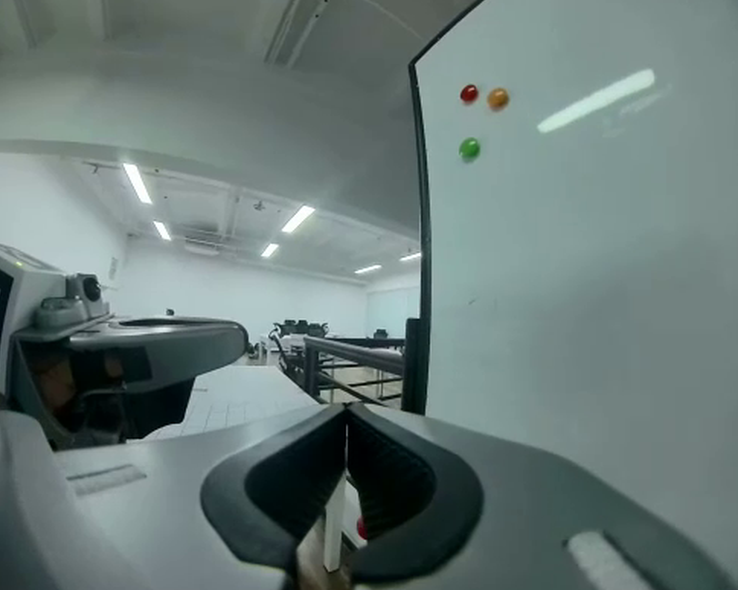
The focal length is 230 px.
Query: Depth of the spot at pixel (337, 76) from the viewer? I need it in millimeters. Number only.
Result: 1796
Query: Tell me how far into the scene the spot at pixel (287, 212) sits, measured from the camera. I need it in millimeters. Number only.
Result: 4470
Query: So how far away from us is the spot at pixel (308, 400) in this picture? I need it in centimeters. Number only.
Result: 103.5
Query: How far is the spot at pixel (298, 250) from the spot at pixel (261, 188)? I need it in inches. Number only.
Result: 140.2
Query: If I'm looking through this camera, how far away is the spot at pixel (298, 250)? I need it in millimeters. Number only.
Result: 5176
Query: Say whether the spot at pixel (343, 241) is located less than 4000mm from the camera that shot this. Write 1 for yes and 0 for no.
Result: 0
